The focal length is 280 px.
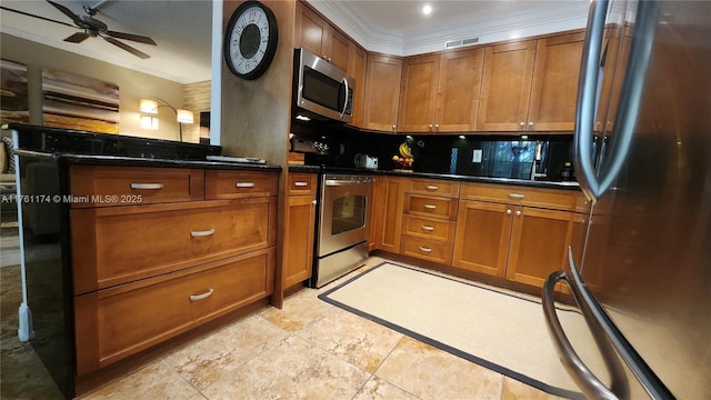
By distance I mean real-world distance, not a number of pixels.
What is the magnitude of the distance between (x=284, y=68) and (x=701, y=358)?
5.81 feet

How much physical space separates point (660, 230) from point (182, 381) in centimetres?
148

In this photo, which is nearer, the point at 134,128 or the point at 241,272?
the point at 241,272

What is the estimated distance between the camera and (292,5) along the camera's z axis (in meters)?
1.52

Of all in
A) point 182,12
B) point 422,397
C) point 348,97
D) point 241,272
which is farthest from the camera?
point 182,12

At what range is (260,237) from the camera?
158cm

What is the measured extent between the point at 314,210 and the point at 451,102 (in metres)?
1.71

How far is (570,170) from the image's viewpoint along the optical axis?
234 centimetres

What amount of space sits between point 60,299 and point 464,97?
2905 mm

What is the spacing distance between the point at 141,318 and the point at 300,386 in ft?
2.28

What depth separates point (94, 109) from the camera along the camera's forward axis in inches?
163

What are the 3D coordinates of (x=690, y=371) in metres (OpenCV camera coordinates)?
(0.34, 0.18, 0.28)

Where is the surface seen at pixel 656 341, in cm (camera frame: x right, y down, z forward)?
(37, 18, 34)

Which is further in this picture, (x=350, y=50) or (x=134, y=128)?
(x=134, y=128)

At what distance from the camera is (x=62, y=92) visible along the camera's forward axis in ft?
12.5

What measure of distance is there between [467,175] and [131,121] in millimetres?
5271

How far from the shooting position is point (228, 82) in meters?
1.85

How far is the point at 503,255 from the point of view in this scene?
218 cm

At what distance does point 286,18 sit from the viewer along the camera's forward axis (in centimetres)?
156

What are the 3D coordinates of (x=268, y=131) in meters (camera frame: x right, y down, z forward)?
(-0.53, -0.41, 1.67)

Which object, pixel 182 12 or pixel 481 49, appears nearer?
pixel 481 49

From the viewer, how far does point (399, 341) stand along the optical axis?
145 centimetres

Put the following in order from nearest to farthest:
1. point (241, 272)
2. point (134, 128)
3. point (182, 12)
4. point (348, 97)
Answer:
point (241, 272)
point (348, 97)
point (182, 12)
point (134, 128)
